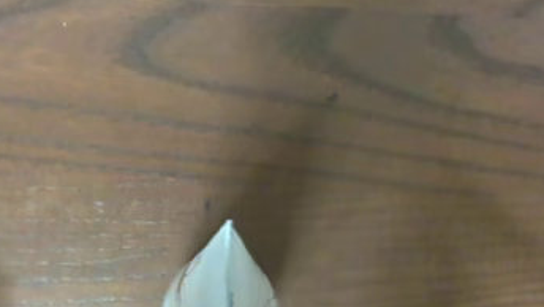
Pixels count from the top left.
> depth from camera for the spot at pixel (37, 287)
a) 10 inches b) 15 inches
a
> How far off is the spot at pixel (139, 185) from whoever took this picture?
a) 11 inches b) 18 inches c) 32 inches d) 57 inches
a
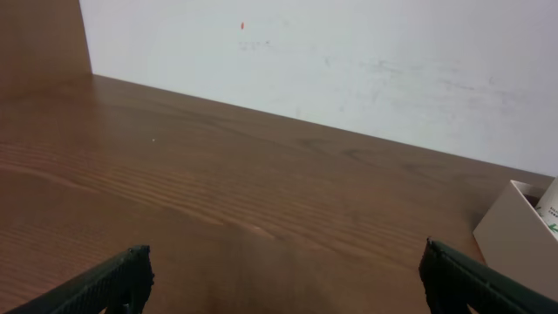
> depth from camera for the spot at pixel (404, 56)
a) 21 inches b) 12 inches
a
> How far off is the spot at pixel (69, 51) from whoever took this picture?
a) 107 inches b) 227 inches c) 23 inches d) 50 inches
c
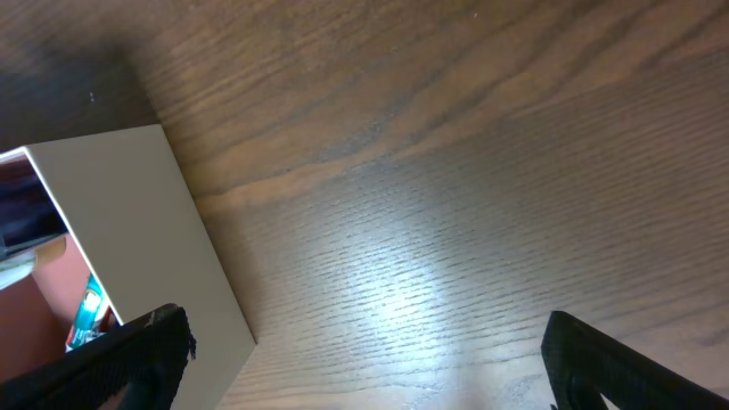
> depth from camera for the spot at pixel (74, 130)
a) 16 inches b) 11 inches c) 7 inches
b
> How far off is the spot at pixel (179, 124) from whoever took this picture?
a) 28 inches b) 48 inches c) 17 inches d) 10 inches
d
